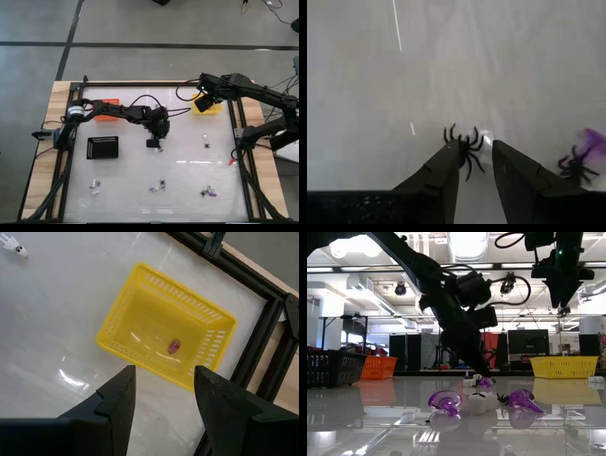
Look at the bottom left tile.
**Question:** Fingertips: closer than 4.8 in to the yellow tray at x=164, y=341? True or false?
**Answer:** False.

